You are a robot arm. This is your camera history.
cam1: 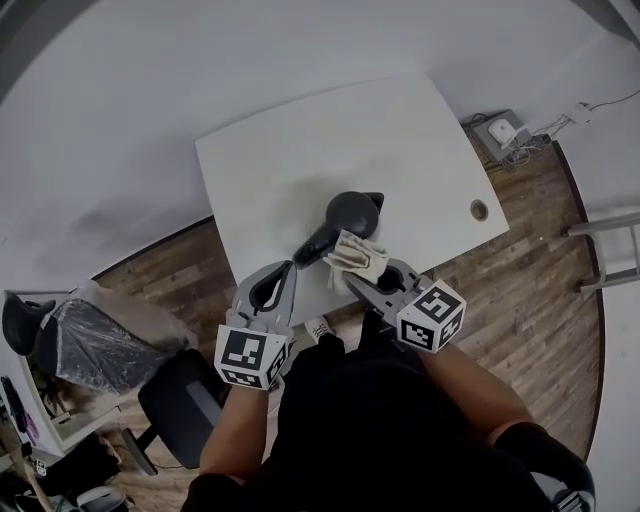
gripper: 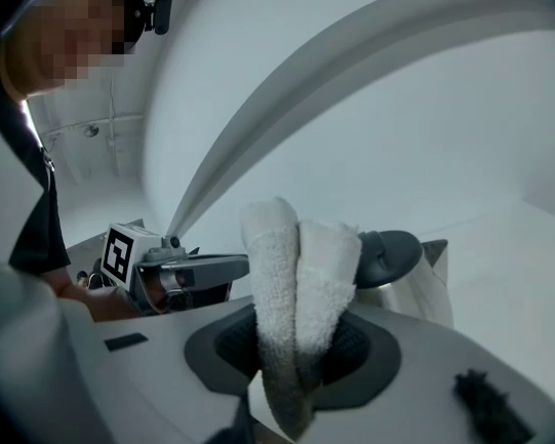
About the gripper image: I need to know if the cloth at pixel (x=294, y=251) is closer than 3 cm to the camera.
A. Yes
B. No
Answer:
B. No
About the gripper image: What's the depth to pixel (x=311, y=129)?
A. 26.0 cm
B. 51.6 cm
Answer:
B. 51.6 cm
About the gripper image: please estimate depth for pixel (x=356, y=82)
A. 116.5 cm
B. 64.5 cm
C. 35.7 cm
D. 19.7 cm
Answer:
C. 35.7 cm
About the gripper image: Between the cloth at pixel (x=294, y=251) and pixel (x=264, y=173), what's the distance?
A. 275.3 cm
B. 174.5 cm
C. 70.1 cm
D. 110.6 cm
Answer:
C. 70.1 cm
